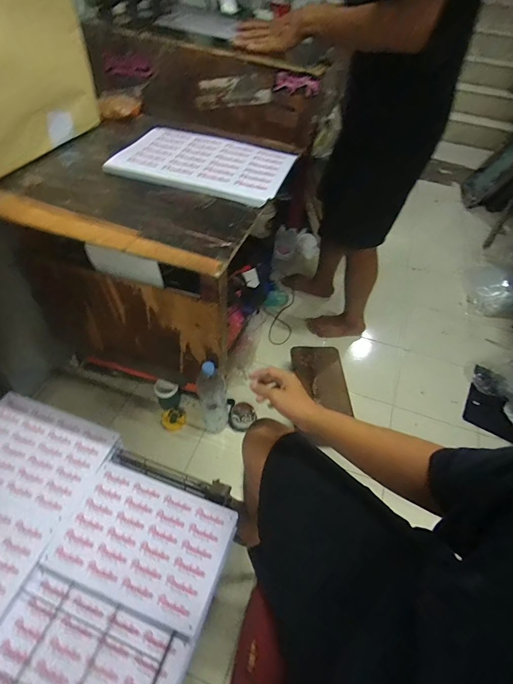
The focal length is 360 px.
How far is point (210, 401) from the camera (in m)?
1.028
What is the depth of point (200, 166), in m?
0.731
